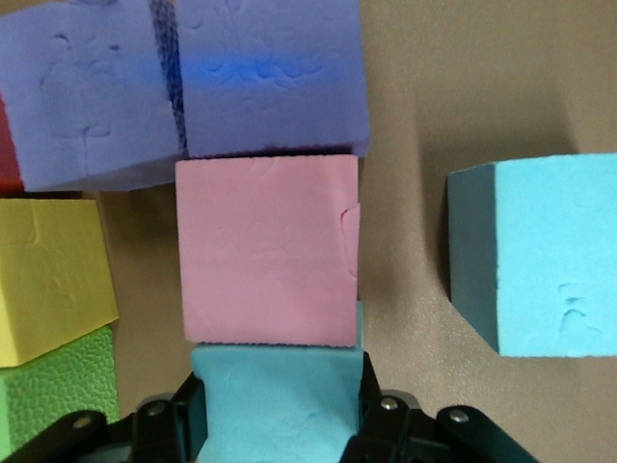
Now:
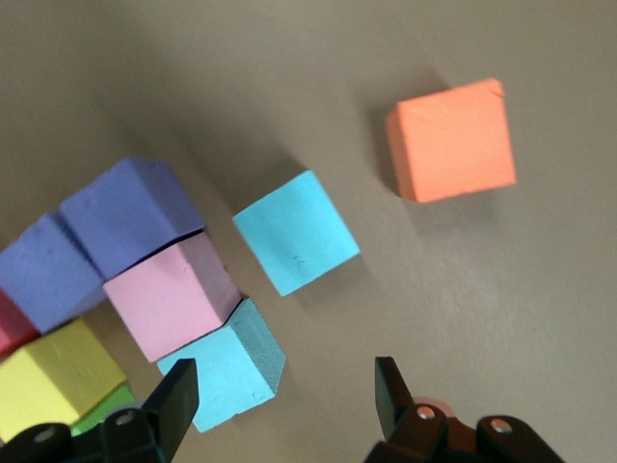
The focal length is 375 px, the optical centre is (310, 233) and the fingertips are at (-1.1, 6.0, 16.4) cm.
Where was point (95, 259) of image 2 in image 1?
[187, 110]
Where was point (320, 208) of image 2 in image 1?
out of view
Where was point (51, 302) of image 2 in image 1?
[68, 144]
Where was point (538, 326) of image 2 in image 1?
out of view
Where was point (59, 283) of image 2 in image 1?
[100, 117]
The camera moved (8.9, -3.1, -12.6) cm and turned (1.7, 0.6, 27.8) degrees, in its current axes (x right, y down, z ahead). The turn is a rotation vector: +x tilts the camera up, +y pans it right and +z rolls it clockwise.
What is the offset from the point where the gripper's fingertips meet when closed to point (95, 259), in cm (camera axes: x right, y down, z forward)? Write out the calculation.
Match in image 1: (187, 110)
Lens distortion: small
Corrected for the turn = (187, 110) rotated by (-1.7, -0.6, -27.8) degrees = (143, 193)
Parallax in y = 193 - 259 = -66 px
Pixels from centre = 193 - 233 = -40 px
Depth = (focal length · move down - pixels from centre · move ahead) / parallax = (375 · (-3.1) - (-40) · (-12.6)) / (-66) = (-1162.5 - 504) / (-66) = -1666.5 / (-66) = 25.2 cm
Right of the camera ≈ -14.6 cm
Down from the camera ≈ 1.8 cm
From the fingertips = (right, down, depth) - fingertips = (-14.6, 1.8, 25.2) - (-1.1, 6.0, 16.4) = (-13.5, -4.2, 8.8) cm
Is that point where the fingertips would close? no
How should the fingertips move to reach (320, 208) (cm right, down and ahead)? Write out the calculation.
Match in image 1: out of view, so can't triangulate
Depth ≈ 23.4 cm
Right of the camera = (x - centre x) · depth / focal length = (320 - 310) · 23.4 / 375 = 0.6 cm
Down from the camera = (y - centre y) · depth / focal length = (208 - 233) · 23.4 / 375 = -1.6 cm
From the fingertips = (right, down, depth) - fingertips = (0.6, -1.6, 23.4) - (-1.1, 6.0, 16.4) = (1.7, -7.6, 7.0) cm
Is that point where the fingertips would close? no
